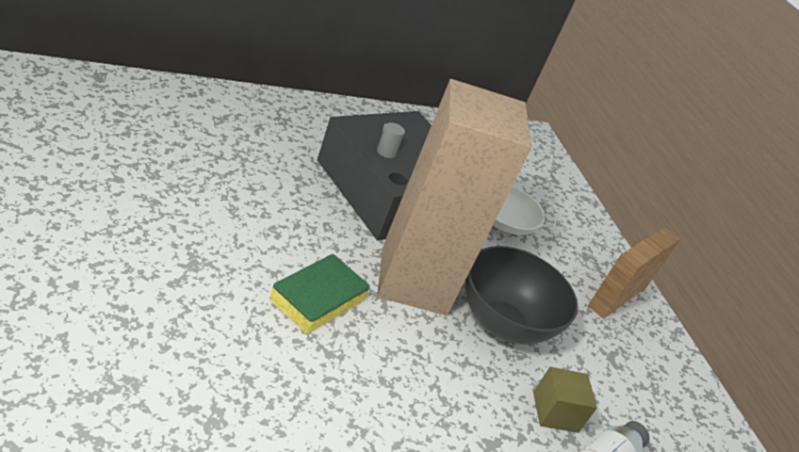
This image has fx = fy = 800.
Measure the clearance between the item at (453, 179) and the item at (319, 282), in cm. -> About 1.8 centimetres.
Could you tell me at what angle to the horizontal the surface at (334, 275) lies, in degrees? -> About 0 deg.
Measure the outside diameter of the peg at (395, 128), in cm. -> About 2.6 centimetres.
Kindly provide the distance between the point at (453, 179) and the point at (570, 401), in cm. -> About 26.1 centimetres.
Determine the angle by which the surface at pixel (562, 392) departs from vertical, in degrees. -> About 90 deg.
